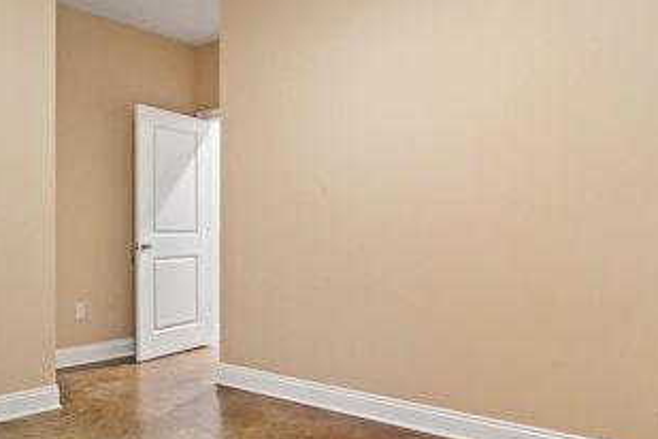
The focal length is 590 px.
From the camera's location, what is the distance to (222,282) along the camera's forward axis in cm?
405

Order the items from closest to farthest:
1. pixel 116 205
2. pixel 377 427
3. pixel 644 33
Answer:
pixel 644 33 → pixel 377 427 → pixel 116 205

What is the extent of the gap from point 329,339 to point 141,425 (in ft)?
3.96

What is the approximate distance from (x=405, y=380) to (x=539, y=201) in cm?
117

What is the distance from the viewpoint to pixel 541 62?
3034mm

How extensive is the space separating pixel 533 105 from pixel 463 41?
0.50 meters

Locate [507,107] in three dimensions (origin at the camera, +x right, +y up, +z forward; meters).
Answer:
(0.84, 0.54, 3.11)

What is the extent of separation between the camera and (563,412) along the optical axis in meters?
2.95

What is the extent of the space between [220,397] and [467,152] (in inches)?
82.2

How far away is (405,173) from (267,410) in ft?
5.24

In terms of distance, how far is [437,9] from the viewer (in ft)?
10.9

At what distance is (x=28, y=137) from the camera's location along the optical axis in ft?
10.5

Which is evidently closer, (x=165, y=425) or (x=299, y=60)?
(x=165, y=425)

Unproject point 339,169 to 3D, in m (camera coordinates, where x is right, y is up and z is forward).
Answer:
(0.04, 0.29, 3.62)

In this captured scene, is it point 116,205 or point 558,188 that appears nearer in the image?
point 558,188

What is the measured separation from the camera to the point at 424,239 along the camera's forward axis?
10.9 feet

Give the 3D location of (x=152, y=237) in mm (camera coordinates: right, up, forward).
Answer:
(-1473, -153, 4735)

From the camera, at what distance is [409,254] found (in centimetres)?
338

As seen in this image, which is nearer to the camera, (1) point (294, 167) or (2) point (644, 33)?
(2) point (644, 33)

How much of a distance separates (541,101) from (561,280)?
2.76ft

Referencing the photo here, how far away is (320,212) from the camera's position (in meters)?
3.69

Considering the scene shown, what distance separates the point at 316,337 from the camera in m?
3.68

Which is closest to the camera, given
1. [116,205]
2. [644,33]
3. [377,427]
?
[644,33]
